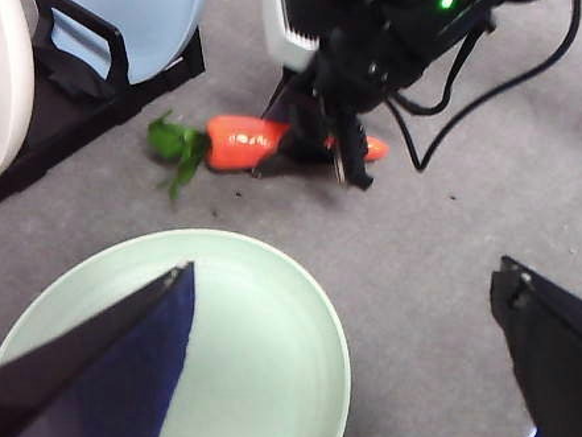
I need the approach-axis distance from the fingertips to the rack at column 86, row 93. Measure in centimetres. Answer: Approx. 36.8 cm.
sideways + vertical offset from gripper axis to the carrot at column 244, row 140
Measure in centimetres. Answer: Left: 7.7 cm, down: 7.5 cm.
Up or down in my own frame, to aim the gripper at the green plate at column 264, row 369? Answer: Down.
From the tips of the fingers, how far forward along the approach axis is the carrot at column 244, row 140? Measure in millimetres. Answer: Approx. 314 mm.
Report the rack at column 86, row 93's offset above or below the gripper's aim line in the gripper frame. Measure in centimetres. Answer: Down: 5.2 cm.
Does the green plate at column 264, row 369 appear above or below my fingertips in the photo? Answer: Below.
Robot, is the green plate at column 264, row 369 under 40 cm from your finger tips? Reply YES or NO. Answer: YES.
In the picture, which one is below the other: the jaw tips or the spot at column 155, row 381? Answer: The spot at column 155, row 381.
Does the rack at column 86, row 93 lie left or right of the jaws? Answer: Left.
